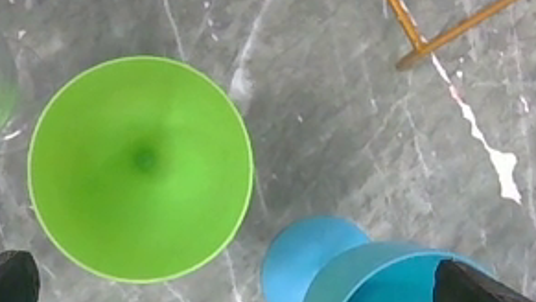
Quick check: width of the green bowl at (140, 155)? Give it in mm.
Approx. 83 millimetres.
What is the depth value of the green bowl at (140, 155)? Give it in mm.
Approx. 379 millimetres.
